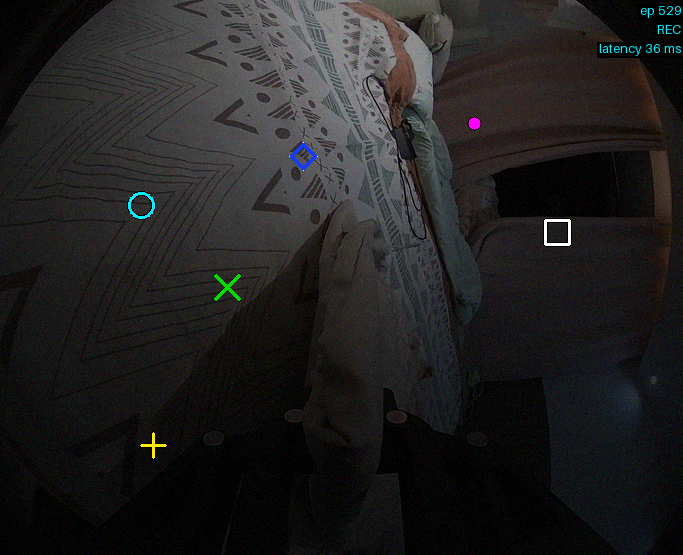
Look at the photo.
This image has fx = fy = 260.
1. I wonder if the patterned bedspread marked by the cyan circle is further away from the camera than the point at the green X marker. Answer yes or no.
No.
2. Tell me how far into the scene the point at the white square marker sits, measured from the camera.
1168 millimetres.
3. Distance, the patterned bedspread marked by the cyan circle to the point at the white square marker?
1811 millimetres.
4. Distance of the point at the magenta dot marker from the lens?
1117 millimetres.
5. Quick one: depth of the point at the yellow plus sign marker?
88 millimetres.
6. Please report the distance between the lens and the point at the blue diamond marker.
232 millimetres.
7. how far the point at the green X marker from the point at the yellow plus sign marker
101 millimetres.
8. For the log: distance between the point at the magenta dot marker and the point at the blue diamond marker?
1463 millimetres.
